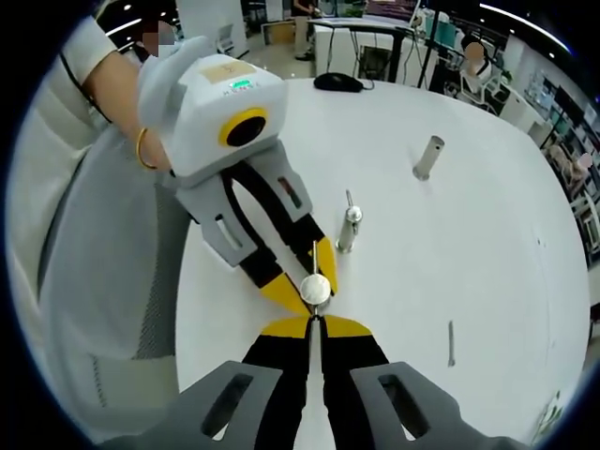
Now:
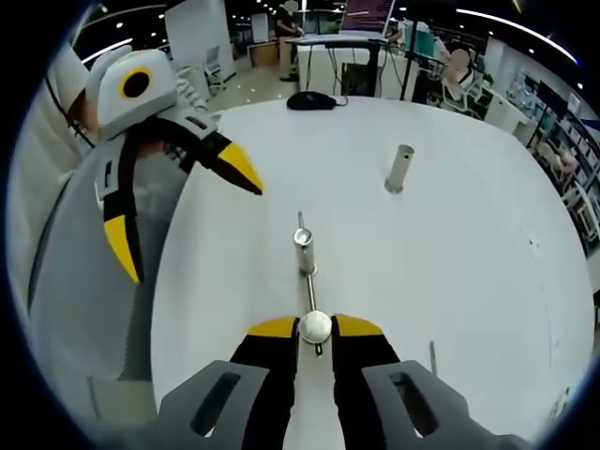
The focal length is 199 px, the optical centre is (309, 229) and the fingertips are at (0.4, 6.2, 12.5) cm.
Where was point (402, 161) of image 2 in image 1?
[433, 152]
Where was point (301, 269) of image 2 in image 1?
[339, 245]
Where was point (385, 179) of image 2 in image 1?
[413, 166]
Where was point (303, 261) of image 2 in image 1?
[345, 237]
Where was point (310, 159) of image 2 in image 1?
[342, 140]
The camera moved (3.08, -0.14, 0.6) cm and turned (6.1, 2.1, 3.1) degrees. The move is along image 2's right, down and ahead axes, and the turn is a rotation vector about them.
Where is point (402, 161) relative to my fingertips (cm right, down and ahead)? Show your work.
Match in image 1: (433, 152)
Lens distortion: too large to triangulate
Estimated depth ≈ 20.3 cm
Right of the camera ≈ 10.7 cm
Down from the camera ≈ -7.8 cm
From the fingertips = (right, down, depth) − fingertips = (10.7, -7.8, 20.3) − (0.4, 6.2, 12.5) = (10.3, -14.0, 7.8) cm
Between the fingers? no
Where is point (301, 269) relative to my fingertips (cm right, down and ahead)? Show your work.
Match in image 1: (339, 245)
Lens distortion: small
Without the rotation = (339, 245) rotated by (-6.1, -2.1, -3.1) degrees = (333, 265)
Parallax in x = 333 − 301 = 32 px
Pixels from centre = 333 − 309 = 24 px
Depth = (focal length × move right − pixels from centre × move ahead) ÷ parallax = (199 × 3.08 − 24 × 0.6) ÷ 32 = (612.92 − 14.4) ÷ 32 = 598.52 ÷ 32 = 18.7 cm
Right of the camera = (x − centre x) × depth ÷ focal length = (301 − 309) × 18.7 ÷ 199 = -0.8 cm
Down from the camera = (y − centre y) × depth ÷ focal length = (269 − 229) × 18.7 ÷ 199 = 3.8 cm
From the fingertips = (right, down, depth) − fingertips = (-0.8, 3.8, 18.7) − (0.4, 6.2, 12.5) = (-1.2, -2.4, 6.2) cm
Between the fingers? no
